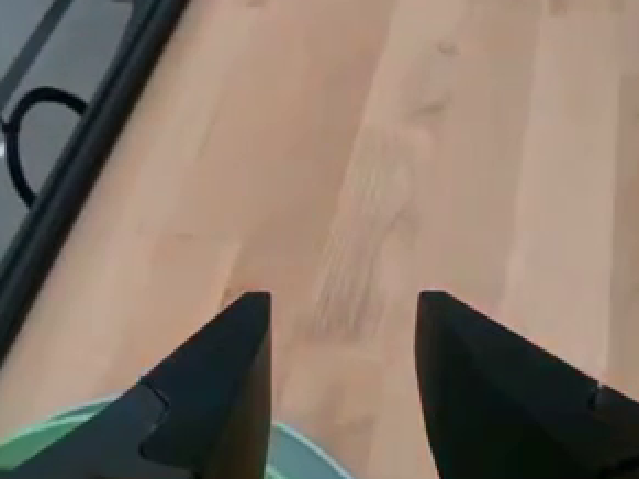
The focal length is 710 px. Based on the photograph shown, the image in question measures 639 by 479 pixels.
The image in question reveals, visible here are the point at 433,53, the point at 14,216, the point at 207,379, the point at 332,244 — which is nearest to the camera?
the point at 207,379

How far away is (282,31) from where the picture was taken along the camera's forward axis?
0.485m

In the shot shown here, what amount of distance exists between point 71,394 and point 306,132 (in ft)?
0.652

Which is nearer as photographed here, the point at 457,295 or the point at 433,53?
the point at 457,295

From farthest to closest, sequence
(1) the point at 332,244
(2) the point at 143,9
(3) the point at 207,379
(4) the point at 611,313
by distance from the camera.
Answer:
1. (2) the point at 143,9
2. (1) the point at 332,244
3. (4) the point at 611,313
4. (3) the point at 207,379

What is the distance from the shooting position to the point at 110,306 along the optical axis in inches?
15.22

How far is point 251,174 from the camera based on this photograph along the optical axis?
420 millimetres

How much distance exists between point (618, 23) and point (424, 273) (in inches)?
7.98

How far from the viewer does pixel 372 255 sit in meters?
0.372

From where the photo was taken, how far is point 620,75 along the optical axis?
404 mm

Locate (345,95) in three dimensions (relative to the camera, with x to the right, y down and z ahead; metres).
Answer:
(0.016, -0.089, 0.440)

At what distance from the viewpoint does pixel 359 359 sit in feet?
1.125

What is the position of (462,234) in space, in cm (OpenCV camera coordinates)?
(7.3, -0.3, 36.9)

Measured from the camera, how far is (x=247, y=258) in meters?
0.387

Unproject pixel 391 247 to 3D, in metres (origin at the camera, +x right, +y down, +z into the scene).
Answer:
(0.037, 0.004, 0.374)

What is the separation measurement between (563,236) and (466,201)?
52 millimetres

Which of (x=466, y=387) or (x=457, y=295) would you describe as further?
(x=457, y=295)

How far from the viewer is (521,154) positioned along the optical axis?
15.30 inches

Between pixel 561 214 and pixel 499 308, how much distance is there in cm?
6.2

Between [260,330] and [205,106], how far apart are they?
1.275 ft

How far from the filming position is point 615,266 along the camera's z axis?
0.342 metres

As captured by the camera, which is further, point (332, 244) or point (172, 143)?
point (172, 143)
